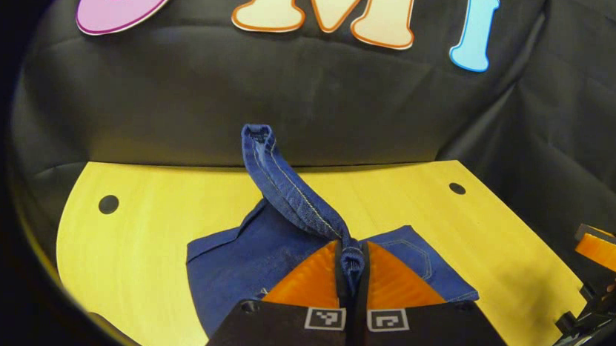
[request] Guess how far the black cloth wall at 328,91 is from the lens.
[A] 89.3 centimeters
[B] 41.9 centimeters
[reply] B
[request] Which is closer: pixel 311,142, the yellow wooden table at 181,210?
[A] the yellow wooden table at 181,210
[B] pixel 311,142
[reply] A
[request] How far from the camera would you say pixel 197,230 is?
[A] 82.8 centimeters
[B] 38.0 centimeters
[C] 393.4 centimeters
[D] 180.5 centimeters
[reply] B
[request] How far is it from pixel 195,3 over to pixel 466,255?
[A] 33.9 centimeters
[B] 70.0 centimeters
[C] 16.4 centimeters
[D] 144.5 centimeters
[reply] B
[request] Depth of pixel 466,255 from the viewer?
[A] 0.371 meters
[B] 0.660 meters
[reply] A
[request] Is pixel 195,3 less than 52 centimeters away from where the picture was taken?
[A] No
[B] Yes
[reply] B
